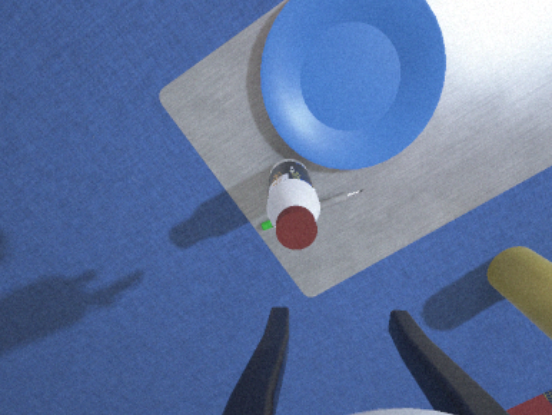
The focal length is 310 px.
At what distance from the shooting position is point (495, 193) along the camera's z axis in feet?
1.192

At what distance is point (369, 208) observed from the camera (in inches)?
14.59

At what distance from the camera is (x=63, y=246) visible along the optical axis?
391 millimetres

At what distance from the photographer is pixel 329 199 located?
35.9 centimetres

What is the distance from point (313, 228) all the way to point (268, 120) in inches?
6.36

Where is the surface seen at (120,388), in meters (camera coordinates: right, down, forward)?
(-0.226, 0.265, 0.473)

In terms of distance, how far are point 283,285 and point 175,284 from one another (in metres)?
0.140

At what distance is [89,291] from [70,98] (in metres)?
0.237

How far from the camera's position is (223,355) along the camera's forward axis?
0.452m

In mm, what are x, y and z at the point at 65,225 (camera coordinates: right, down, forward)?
(-248, 21, 381)

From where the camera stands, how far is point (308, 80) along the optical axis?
31.7 cm

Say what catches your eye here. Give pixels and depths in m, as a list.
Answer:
- bottle (292, 199): 0.239 m
- pen (325, 205): 0.359 m
- plate (353, 67): 0.312 m

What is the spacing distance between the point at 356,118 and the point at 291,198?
0.483ft

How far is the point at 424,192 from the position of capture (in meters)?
0.363

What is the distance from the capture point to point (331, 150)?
333 millimetres
